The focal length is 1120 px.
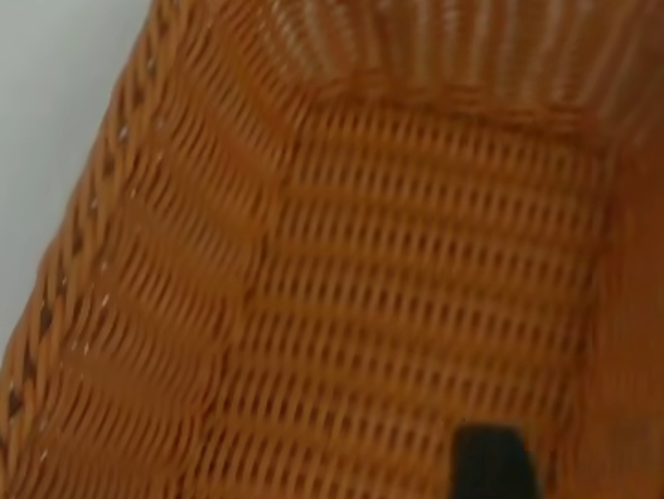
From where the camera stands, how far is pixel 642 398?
1.073ft

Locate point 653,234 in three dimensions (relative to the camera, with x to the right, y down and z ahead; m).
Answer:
(0.104, -0.005, 0.364)

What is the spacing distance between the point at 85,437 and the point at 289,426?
0.071 m

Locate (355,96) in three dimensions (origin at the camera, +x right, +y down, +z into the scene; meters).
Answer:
(0.009, -0.058, 0.430)

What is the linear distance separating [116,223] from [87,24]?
15.0 cm

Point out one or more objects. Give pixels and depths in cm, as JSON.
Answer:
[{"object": "brown basket", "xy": [385, 321], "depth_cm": 39.2}]

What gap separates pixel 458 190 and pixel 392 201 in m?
0.024

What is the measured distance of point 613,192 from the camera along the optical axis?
0.405 metres

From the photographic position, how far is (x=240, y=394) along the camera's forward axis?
388 mm

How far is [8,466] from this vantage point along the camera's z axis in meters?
0.313

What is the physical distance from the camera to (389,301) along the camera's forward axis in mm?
394

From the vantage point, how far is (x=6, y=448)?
1.031 feet

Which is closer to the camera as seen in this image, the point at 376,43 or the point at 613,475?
the point at 613,475

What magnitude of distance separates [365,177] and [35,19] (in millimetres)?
159

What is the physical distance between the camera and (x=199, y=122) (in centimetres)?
37.8

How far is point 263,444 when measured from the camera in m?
0.380

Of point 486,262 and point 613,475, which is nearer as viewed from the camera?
point 613,475
